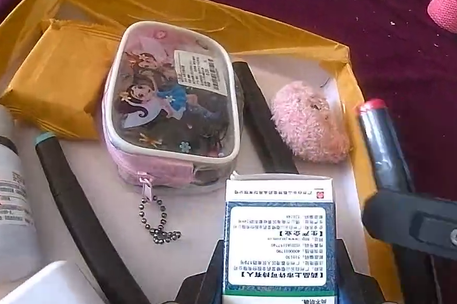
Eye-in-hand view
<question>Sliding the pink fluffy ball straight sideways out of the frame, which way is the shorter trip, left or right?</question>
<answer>Right.</answer>
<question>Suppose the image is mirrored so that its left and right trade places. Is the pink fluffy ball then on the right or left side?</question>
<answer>Left.</answer>
